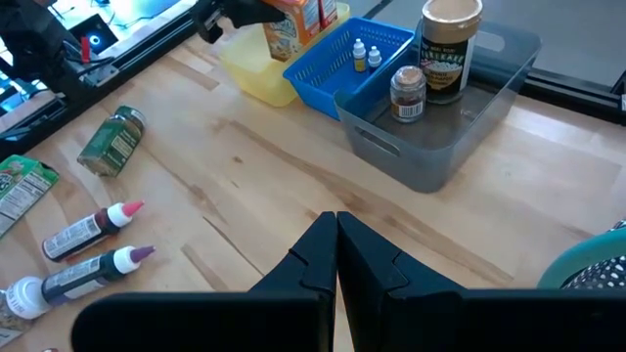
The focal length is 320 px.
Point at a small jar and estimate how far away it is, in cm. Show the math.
Pixel: (409, 78)
Edges: (408, 66), (408, 122)
Span in the image = 122 - 66 = 56 px
Physical span ≈ 6.6 cm
Distance = focal length * physical span / span in the image = 320 * 6.6 / 56 = 37.7 cm
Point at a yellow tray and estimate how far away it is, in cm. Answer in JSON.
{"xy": [261, 78], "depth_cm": 42.4}
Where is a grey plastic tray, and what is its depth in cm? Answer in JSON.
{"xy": [418, 151], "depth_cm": 27.9}
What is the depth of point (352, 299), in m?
0.083
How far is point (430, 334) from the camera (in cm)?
4.2
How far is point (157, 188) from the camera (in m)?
0.437
